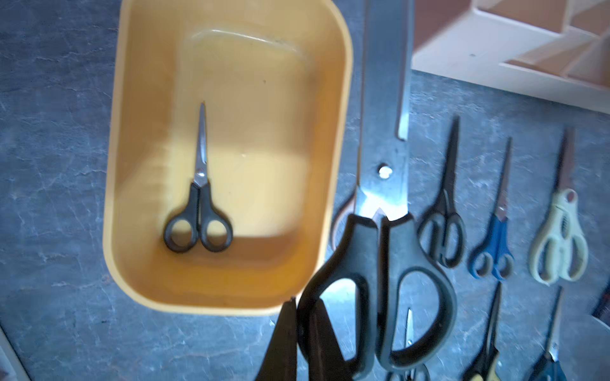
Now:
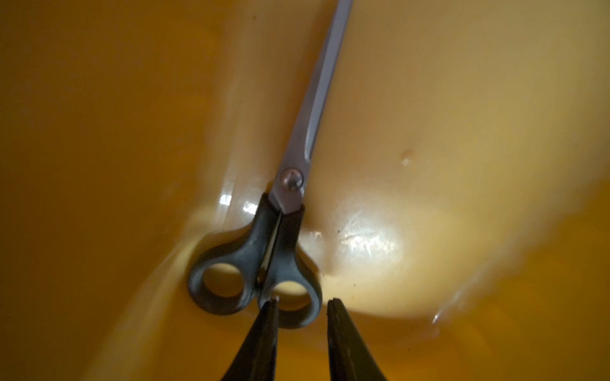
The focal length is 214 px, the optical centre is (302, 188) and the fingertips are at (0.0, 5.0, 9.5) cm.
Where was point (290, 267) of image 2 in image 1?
[212, 212]
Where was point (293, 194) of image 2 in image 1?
[202, 177]
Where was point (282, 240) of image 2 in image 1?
[204, 200]
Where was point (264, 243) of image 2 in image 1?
[196, 204]
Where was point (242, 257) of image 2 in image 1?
[187, 214]
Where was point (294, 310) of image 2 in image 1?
[220, 244]
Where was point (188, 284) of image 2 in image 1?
[164, 238]
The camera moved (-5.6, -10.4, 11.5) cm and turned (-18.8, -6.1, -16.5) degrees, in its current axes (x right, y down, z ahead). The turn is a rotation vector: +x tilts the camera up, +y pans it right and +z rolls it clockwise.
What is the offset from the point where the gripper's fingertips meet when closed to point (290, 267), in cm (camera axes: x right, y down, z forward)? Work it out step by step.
Match in image 1: (212, 212)
Lens distortion: small
Corrected for the turn = (212, 212) rotated by (18.8, 6.1, 16.5) degrees = (242, 119)
Parallax in y = 119 - 267 = -148 px
Pixels from centre = 119 - 188 = -69 px
Depth = (focal length * move down - pixels from centre * move ahead) / parallax = (214 * (-10.4) - (-69) * 11.5) / (-148) = (-2225.6 - (-793.5)) / (-148) = -1432.1 / (-148) = 9.7 cm
Right of the camera: about -0.5 cm
Down from the camera: about 3.3 cm
From the fingertips = (right, down, depth) - fingertips = (-0.5, 3.3, 9.7) - (0.0, 5.0, 9.5) = (-0.5, -1.7, 0.2) cm
Is that point where the fingertips would close? maybe
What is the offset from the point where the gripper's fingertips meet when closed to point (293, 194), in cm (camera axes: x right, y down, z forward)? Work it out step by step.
Match in image 1: (202, 177)
Lens distortion: small
Corrected for the turn = (202, 177) rotated by (18.8, 6.1, 16.5) degrees = (238, 78)
Parallax in y = 78 - 194 = -116 px
Pixels from centre = 78 - 188 = -110 px
Depth = (focal length * move down - pixels from centre * move ahead) / parallax = (214 * (-10.4) - (-110) * 11.5) / (-116) = (-2225.6 - (-1265)) / (-116) = -960.6 / (-116) = 8.3 cm
Right of the camera = (x - centre x) * depth / focal length = (293 - 302) * 8.3 / 214 = -0.3 cm
Down from the camera = (y - centre y) * depth / focal length = (194 - 188) * 8.3 / 214 = 0.2 cm
From the fingertips = (right, down, depth) - fingertips = (-0.3, 0.2, 8.3) - (0.0, 5.0, 9.5) = (-0.3, -4.8, -1.2) cm
Is that point where the fingertips would close? no
